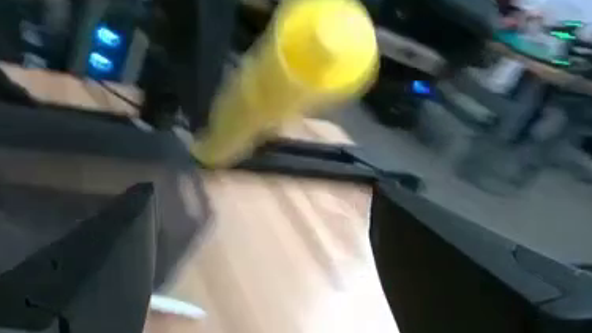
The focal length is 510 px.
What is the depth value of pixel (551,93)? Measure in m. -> About 3.632 m
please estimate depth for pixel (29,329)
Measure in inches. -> About 1.9 in
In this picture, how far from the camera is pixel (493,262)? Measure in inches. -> About 3.0 in
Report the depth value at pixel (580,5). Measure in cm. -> About 391.1 cm
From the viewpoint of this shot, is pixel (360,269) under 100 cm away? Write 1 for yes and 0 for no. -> 1
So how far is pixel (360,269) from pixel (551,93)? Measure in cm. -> About 347.2 cm
